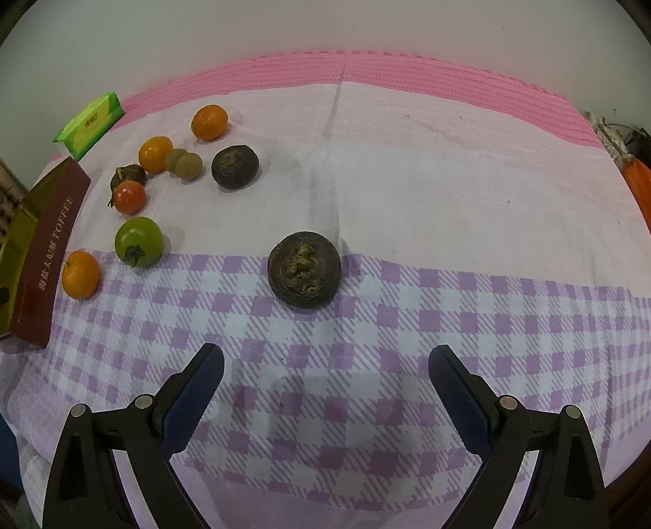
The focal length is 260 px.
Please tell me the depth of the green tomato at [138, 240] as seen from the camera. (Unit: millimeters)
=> It's about 146 millimeters away.
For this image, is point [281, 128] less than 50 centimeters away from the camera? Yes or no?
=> yes
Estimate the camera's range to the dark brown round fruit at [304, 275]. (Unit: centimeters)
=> 13.4 centimeters, roughly.
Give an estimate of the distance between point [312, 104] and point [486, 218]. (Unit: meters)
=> The distance is about 0.208 meters.
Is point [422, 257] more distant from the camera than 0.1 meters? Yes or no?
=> yes
